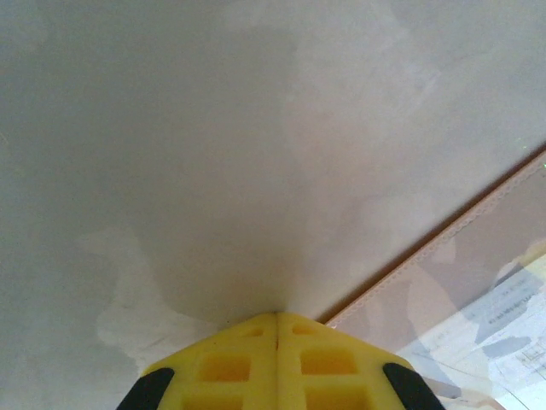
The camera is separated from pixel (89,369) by 3.3 inches.
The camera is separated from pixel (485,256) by 3.9 inches.
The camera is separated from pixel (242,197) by 2.5 inches.
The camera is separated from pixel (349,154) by 2.5 inches.
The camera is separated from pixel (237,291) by 3.1 inches.
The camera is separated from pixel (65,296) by 2.6 inches.
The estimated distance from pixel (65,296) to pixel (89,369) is 1.2 inches.
